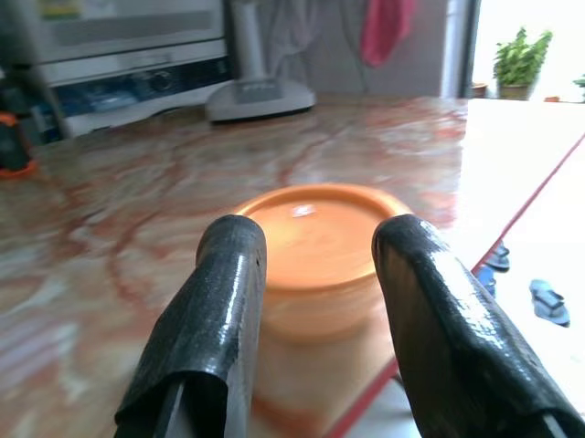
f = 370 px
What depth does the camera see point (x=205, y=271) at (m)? 0.071
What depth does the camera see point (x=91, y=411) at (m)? 0.198
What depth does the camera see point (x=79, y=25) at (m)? 0.861
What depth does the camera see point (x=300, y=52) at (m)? 1.045
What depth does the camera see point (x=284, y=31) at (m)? 0.996
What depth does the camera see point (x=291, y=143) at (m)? 0.567
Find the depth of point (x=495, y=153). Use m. 0.450
